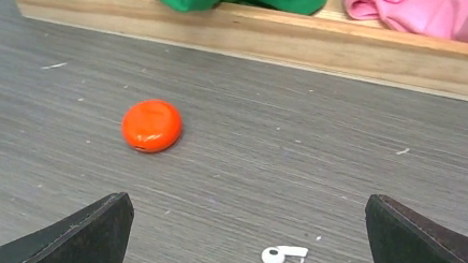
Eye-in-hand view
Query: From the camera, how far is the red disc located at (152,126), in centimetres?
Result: Roughly 34.4 cm.
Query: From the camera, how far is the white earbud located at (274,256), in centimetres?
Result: Roughly 29.0 cm.
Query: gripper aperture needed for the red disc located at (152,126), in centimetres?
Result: Roughly 4.9 cm.
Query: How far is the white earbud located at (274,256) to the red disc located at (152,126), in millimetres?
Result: My estimate is 144 mm.
